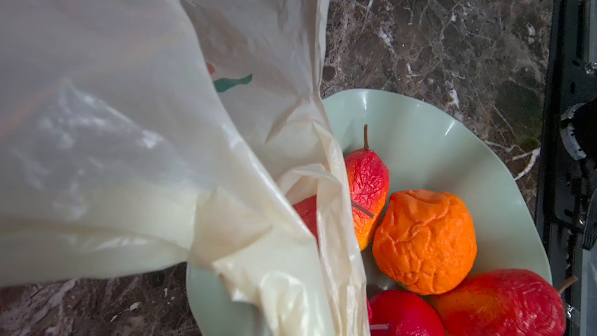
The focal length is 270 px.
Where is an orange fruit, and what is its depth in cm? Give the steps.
Pixel: (425, 245)
Endpoints: (407, 288), (447, 192)
Size in the image = sqrt((447 - 407)^2 + (288 - 192)^2) = 104 px
Actual size: about 6.4 cm
Depth = focal length * actual size / size in the image = 270 * 6.4 / 104 = 16.6 cm
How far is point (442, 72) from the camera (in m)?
0.285
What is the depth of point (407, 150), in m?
0.207
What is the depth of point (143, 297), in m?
0.182
